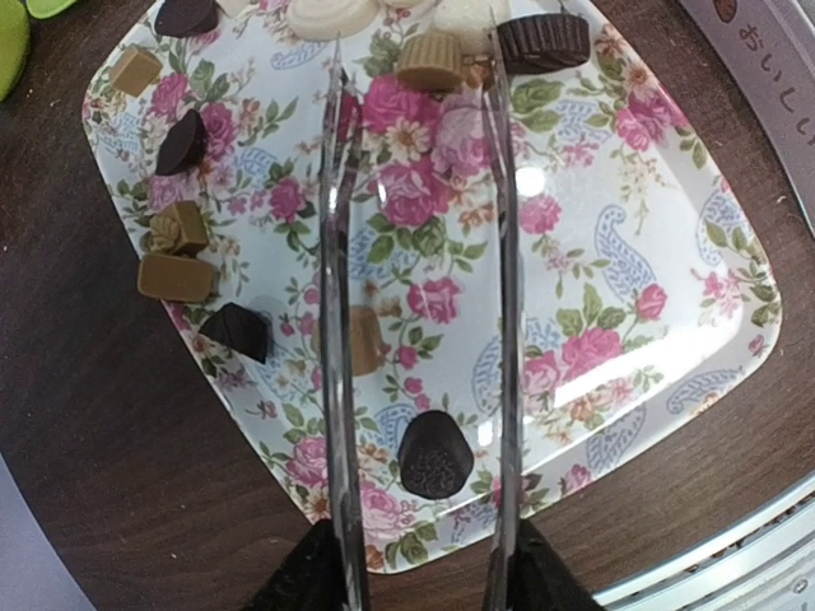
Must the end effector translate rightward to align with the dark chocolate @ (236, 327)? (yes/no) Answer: no
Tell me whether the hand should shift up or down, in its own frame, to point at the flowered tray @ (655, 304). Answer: up
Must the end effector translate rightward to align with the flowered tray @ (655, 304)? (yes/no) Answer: yes
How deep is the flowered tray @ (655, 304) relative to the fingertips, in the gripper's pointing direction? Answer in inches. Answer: 2.8 in
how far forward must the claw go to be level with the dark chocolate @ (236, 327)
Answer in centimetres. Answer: 7.7 cm
